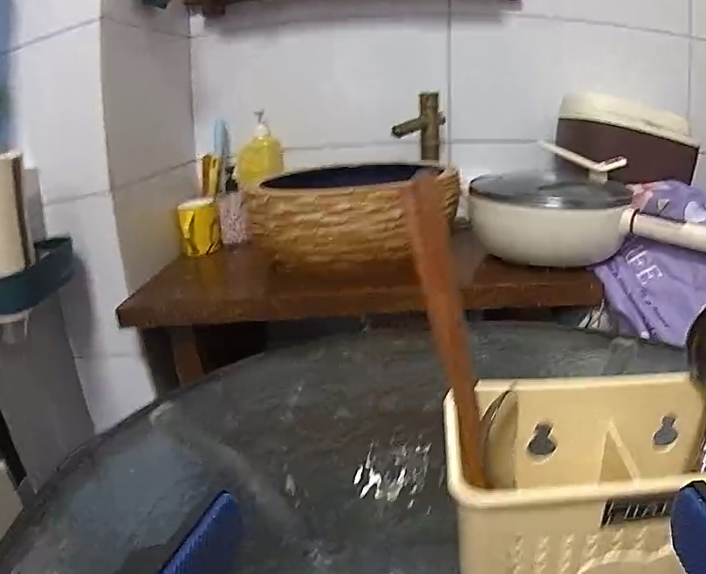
> Under 10 centimeters from the camera, the beige two-compartment utensil holder located at column 622, row 535? (yes/no)
no
> Find the wooden-handled utensil and give the pixel.
column 443, row 325
